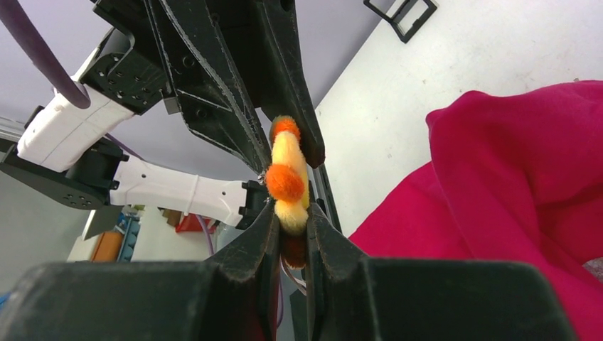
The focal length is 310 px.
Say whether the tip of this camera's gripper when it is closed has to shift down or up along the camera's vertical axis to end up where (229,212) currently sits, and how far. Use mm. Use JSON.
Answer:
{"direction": "down", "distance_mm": 51}

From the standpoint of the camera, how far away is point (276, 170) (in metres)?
0.116

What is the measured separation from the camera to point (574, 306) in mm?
188

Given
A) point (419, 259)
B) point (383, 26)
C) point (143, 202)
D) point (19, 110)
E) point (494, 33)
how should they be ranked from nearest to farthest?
point (419, 259), point (494, 33), point (143, 202), point (383, 26), point (19, 110)

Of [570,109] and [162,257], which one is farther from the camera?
[162,257]

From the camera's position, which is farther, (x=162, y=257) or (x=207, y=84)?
(x=162, y=257)

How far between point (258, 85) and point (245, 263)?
126 millimetres

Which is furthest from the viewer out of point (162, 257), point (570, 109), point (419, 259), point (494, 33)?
point (162, 257)

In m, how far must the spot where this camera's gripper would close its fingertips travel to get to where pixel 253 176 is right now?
0.756

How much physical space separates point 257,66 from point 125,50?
0.480 ft

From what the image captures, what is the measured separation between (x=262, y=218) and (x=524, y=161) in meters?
0.217

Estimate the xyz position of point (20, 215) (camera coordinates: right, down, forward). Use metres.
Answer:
(-2.105, 0.345, 2.304)

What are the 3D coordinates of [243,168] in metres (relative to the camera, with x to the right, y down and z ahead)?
(-0.157, -0.004, 0.869)

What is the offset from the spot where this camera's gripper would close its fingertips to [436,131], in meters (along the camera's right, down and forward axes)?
(0.108, -0.047, 0.085)

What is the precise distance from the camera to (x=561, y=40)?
30.4cm

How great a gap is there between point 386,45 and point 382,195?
28.8 cm

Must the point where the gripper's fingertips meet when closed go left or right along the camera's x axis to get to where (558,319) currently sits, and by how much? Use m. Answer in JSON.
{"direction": "right", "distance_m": 0.029}

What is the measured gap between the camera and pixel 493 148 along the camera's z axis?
229 millimetres

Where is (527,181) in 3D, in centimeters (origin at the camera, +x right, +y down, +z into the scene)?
(17.7, 0.9, 23.7)

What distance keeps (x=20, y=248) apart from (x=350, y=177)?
2.683 m

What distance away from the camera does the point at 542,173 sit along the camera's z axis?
0.229 m

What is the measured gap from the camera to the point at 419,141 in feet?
1.398

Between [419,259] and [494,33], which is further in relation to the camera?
[494,33]

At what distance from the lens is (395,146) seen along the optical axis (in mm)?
464

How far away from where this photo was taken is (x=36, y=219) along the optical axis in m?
2.336

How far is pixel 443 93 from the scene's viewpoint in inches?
16.35

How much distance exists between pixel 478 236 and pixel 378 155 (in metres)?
0.282
